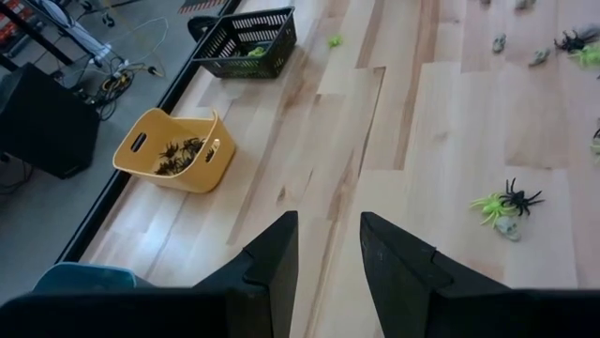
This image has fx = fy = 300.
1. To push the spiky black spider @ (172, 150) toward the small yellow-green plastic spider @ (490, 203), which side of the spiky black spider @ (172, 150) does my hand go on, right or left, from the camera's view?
Left.
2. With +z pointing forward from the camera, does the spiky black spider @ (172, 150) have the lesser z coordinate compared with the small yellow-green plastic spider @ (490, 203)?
No.
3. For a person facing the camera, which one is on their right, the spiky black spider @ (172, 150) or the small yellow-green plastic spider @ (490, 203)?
The spiky black spider.
